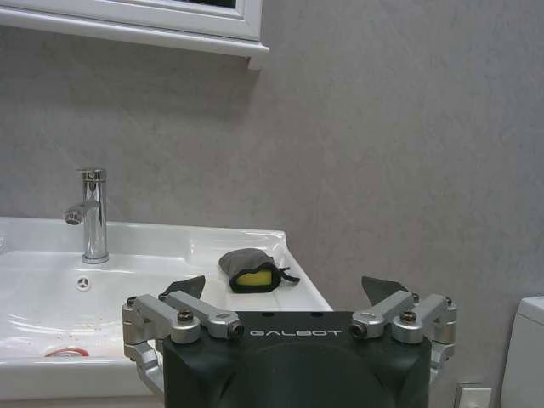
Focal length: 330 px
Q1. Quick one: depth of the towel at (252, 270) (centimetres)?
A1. Depth: 57.2 centimetres.

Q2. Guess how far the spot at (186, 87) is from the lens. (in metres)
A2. It's roughly 0.723 metres from the lens.

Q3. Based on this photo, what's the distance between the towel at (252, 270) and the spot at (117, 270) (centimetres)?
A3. It comes to 27.5 centimetres.

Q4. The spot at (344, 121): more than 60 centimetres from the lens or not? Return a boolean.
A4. true

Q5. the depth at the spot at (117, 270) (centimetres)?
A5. The spot at (117, 270) sits about 64.4 centimetres away.

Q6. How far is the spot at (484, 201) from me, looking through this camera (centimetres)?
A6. Maybe 86.5 centimetres.

